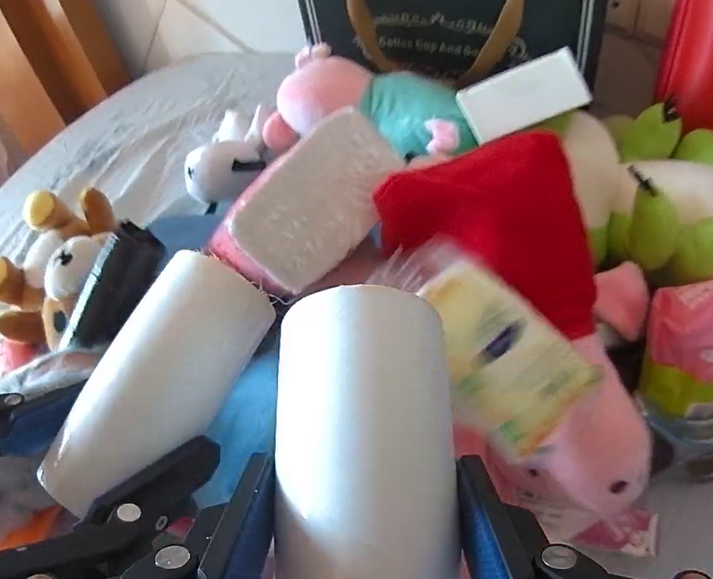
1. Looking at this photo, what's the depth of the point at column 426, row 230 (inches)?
~8.3in
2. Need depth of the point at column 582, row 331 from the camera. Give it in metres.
~0.207m
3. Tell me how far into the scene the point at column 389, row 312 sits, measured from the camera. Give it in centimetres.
~11.6cm
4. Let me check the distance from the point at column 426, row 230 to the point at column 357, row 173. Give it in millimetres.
~41mm
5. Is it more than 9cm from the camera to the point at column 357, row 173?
Yes
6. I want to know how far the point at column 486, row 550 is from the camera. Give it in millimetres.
~81mm
